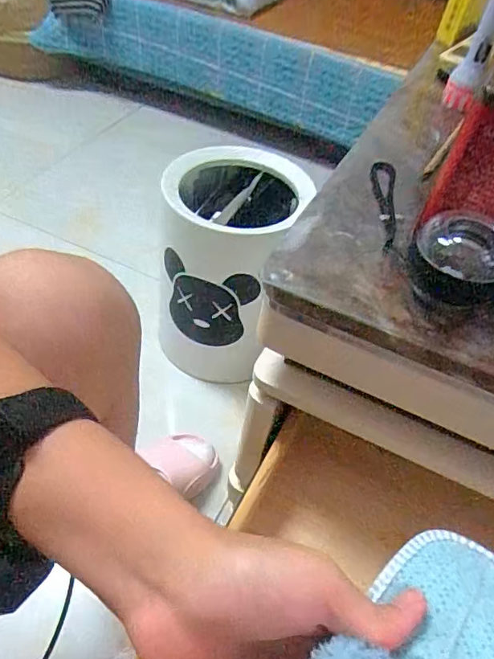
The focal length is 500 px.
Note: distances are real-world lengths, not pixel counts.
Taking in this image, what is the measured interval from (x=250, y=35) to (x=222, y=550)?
126.8 cm

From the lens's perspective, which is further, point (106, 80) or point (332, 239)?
point (106, 80)

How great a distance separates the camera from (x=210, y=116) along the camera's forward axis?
1.448 m

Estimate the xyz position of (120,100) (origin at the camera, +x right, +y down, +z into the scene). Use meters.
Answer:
(-0.362, -0.636, 1.486)

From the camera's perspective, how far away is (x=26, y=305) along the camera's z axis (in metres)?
0.291

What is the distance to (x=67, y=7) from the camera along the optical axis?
1.422m

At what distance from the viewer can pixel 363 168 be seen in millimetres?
504

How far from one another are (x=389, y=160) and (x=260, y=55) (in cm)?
89.1

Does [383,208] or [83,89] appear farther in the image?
[83,89]

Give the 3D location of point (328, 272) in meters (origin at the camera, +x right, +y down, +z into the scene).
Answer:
(0.062, -0.042, 0.397)

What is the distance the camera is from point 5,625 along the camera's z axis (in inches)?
19.78

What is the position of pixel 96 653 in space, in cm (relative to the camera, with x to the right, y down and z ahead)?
(-17.2, 37.1, 52.4)

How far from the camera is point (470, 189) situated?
1.201 feet

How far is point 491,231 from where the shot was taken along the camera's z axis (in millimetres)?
352

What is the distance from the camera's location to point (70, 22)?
147.0 centimetres

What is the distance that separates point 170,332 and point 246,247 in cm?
23.9

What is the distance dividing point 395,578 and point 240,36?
4.185 feet

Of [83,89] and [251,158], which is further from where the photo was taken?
[83,89]

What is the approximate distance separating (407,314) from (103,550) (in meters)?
0.273

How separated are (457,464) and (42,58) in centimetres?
168.8

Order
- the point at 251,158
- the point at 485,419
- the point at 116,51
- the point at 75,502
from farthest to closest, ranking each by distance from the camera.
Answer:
the point at 116,51, the point at 251,158, the point at 485,419, the point at 75,502

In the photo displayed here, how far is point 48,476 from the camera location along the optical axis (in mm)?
203

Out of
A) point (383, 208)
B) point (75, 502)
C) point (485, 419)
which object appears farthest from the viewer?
point (383, 208)
